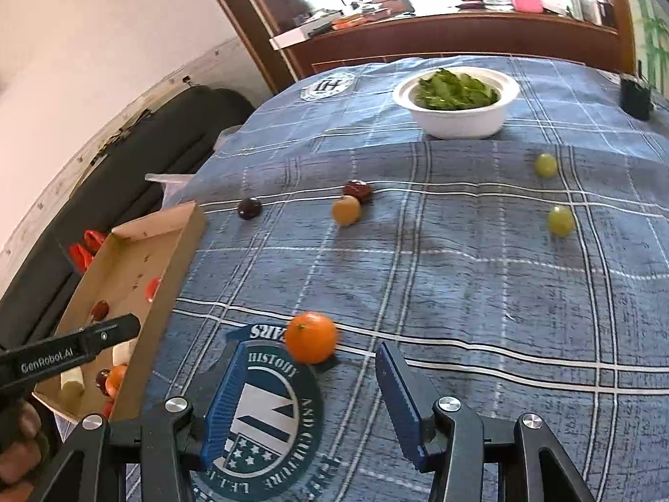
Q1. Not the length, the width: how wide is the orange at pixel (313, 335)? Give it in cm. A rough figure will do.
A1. The real-world width of the orange at pixel (313, 335) is close to 3 cm.

